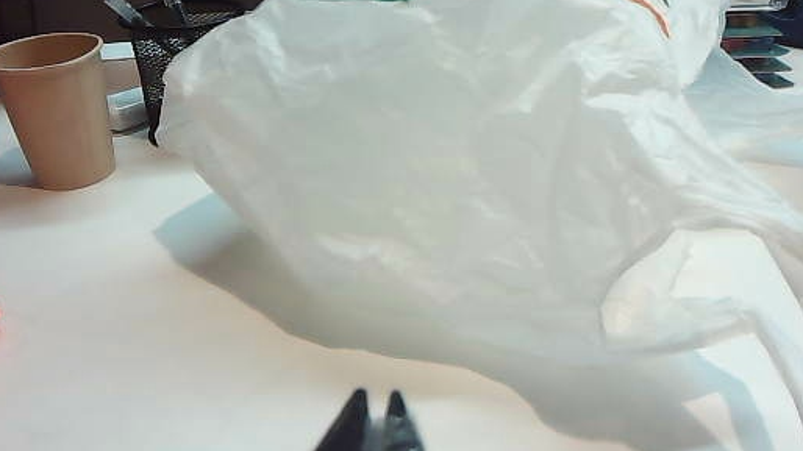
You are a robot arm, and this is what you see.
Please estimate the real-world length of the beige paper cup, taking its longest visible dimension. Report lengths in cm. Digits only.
11.3

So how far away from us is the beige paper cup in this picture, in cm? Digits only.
46.7

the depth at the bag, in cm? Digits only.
30.0

